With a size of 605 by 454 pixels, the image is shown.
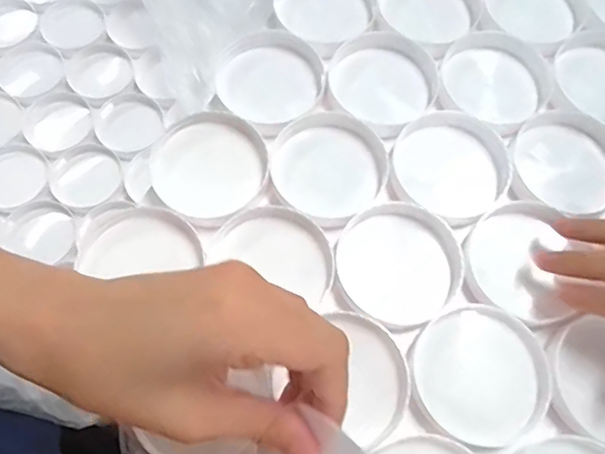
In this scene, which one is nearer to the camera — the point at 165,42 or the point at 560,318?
the point at 560,318

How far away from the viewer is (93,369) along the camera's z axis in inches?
7.92

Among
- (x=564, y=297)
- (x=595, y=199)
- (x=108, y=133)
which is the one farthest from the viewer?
(x=108, y=133)

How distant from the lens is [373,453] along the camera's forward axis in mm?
295

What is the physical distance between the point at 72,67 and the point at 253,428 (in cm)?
56.7

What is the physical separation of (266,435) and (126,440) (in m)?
0.304

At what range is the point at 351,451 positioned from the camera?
0.203 m

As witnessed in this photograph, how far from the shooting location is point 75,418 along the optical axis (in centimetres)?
46.1

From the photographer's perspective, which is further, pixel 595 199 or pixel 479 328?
pixel 595 199

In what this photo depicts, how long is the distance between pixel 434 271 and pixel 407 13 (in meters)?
0.207

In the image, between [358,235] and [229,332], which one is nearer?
[229,332]

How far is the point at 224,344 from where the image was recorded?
0.610ft

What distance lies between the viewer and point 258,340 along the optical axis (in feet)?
0.607

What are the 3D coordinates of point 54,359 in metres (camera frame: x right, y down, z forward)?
(-0.098, 0.052, 0.208)

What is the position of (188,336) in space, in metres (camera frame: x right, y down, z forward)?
(-0.041, 0.040, 0.189)

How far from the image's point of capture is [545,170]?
0.365 m

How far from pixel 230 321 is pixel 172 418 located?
0.051 m

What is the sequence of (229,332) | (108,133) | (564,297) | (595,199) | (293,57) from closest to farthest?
(229,332) → (564,297) → (595,199) → (293,57) → (108,133)

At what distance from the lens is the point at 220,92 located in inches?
15.07

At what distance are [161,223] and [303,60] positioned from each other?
0.159 m

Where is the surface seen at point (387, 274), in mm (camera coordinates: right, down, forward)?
(54, 30, 336)

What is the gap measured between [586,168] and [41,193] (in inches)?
20.67

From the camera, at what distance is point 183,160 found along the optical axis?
35.6cm
